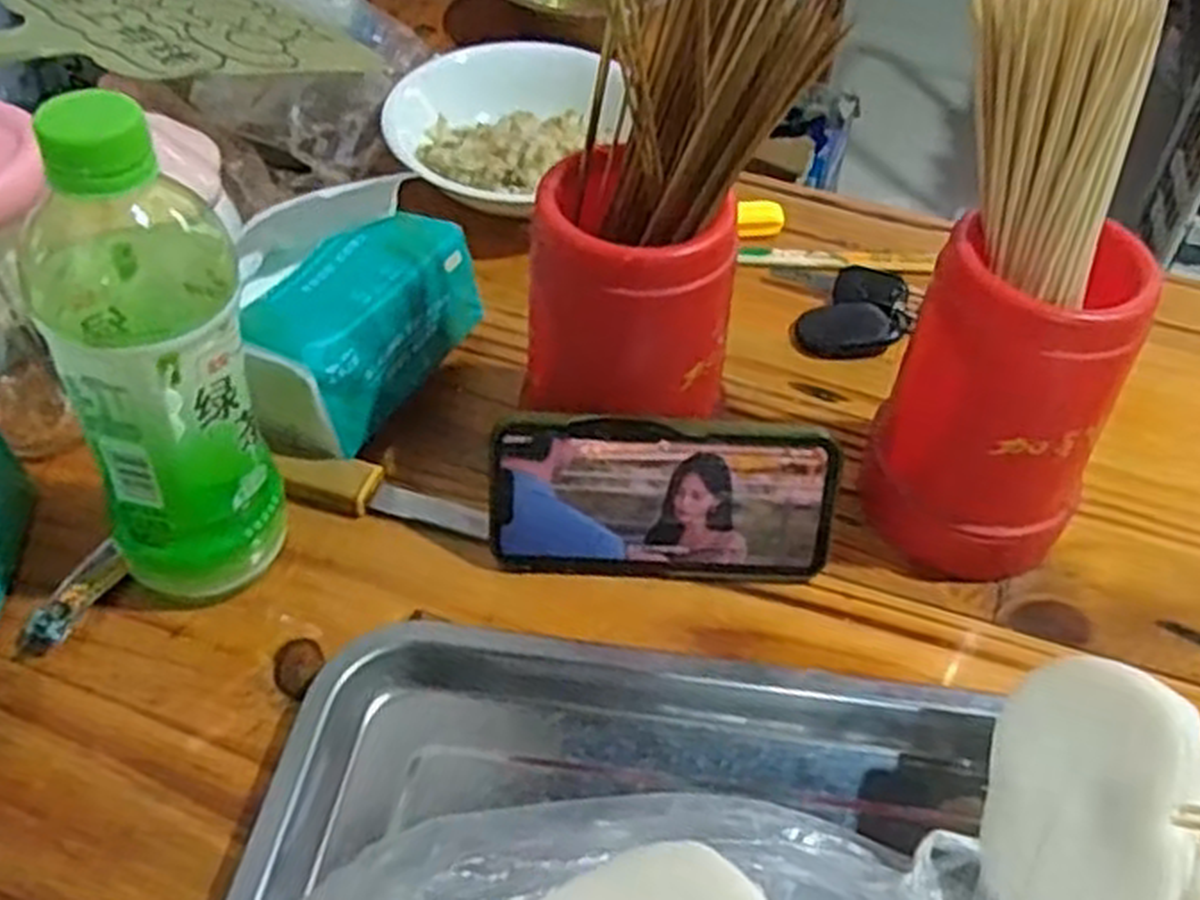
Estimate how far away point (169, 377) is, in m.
0.35
